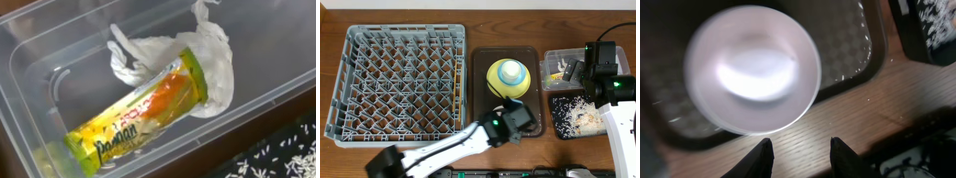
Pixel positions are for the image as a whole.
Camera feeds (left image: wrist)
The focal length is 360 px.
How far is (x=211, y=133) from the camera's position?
1.111 ft

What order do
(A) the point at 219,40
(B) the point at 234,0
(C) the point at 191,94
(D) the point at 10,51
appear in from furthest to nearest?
(B) the point at 234,0, (A) the point at 219,40, (C) the point at 191,94, (D) the point at 10,51

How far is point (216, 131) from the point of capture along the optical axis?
1.110ft

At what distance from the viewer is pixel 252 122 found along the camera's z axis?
34.1 cm

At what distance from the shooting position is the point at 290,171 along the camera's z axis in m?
0.32

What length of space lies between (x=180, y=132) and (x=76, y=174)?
0.10 meters

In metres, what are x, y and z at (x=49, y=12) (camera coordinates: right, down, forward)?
(-0.076, -0.054, 0.270)

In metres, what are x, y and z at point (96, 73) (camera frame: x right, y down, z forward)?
(-0.057, -0.013, 0.351)

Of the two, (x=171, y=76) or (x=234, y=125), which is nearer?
(x=171, y=76)

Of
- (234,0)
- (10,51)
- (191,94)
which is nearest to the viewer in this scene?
(10,51)

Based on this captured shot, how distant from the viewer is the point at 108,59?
353mm

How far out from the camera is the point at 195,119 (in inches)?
13.05

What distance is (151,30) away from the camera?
36.0 cm

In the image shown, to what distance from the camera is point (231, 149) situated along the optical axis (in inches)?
13.19

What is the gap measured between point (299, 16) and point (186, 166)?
0.20 meters

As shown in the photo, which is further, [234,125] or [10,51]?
[234,125]

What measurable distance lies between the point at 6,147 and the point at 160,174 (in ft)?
0.47

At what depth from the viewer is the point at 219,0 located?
36.3cm

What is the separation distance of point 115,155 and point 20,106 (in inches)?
3.68

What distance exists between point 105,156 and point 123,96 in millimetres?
61

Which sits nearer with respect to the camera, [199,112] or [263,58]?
[199,112]

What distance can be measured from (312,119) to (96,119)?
0.21 m

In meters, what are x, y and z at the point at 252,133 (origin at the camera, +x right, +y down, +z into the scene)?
(0.093, 0.043, 0.338)
